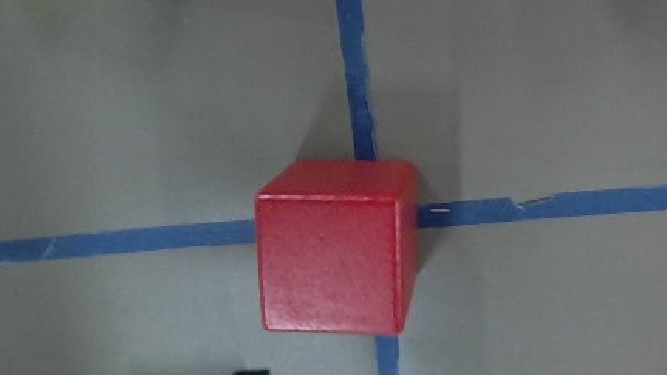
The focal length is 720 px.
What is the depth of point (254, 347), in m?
0.295
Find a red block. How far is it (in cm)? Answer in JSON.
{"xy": [335, 222], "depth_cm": 23.0}
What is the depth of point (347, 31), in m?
0.268
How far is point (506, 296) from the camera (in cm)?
28.3
